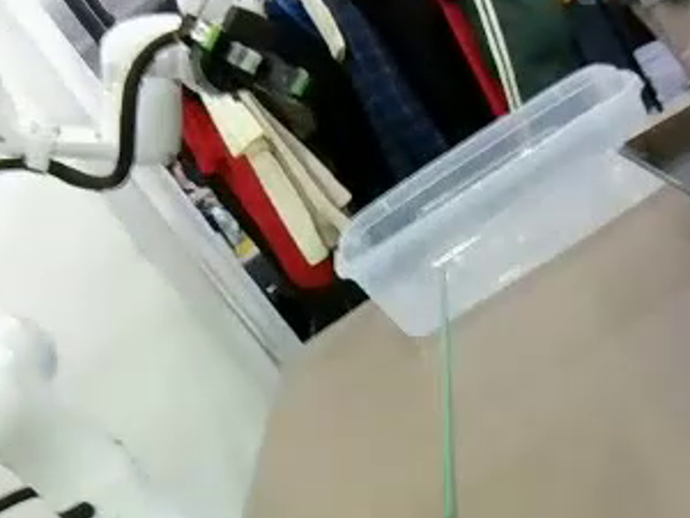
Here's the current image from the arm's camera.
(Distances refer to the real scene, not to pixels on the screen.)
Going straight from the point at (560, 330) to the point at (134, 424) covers 5 ft.
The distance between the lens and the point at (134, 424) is 7 ft.
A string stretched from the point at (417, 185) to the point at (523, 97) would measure 3 ft.
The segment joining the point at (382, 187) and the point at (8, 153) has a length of 4 ft.
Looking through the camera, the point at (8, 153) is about 3 ft away.
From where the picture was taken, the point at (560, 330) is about 2 ft away.
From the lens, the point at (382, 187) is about 7 ft away.
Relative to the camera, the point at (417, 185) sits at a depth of 3 ft.
